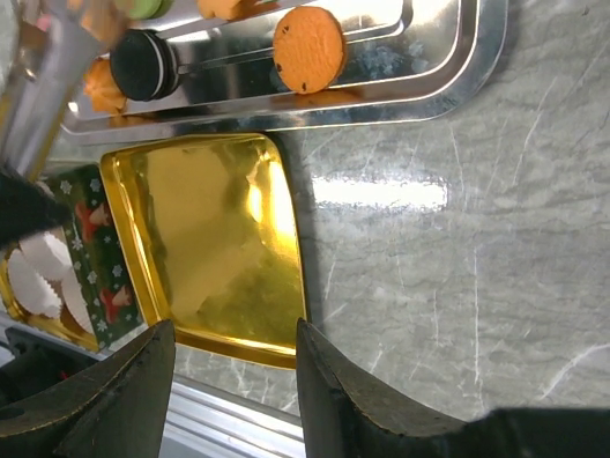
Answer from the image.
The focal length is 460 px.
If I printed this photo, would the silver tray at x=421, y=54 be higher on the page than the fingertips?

yes

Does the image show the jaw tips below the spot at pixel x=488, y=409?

no

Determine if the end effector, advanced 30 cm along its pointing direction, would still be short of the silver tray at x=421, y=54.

no

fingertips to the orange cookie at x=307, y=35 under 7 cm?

no

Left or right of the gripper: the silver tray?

right

